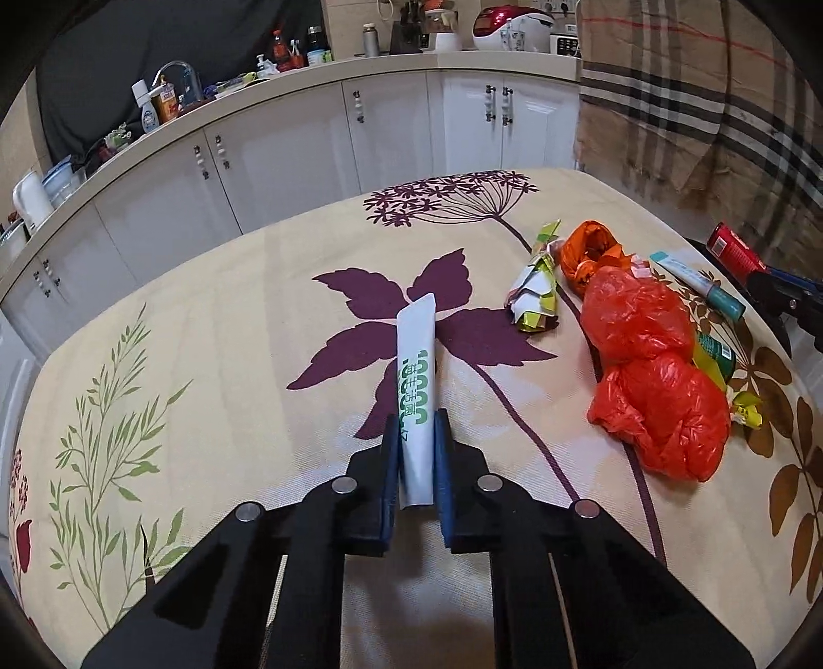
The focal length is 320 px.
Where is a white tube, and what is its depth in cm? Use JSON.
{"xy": [415, 321], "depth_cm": 14.5}
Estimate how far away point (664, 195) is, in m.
0.39
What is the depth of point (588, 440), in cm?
11.5
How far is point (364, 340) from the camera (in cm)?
15.9
